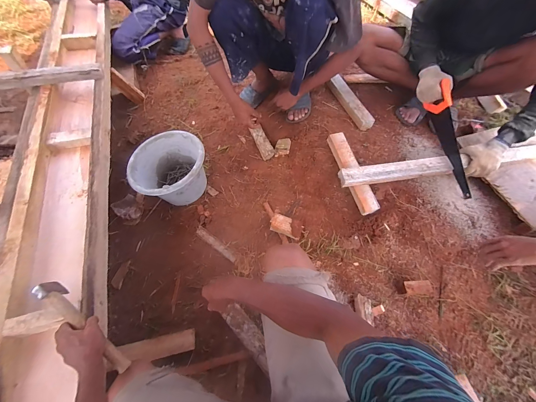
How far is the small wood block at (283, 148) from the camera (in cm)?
106.1
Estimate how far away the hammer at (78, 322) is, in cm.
56.0
